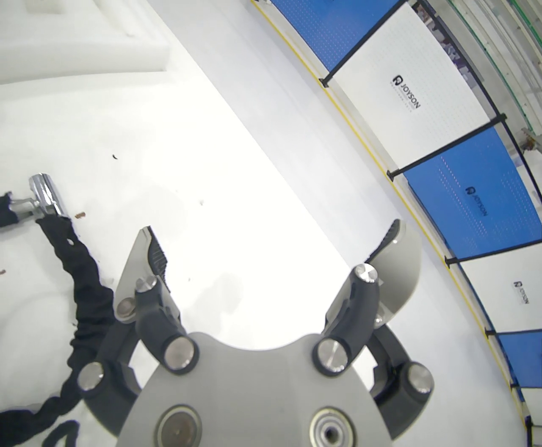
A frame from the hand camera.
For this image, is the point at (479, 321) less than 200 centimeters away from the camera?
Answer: No
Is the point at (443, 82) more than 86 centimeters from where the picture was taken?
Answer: Yes
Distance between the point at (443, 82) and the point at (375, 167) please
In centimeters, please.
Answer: 98.7 centimeters
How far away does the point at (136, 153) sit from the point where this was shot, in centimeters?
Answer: 25.8 centimeters
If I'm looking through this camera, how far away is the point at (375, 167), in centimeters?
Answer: 235.1 centimeters
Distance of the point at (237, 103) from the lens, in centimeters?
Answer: 142.8 centimeters
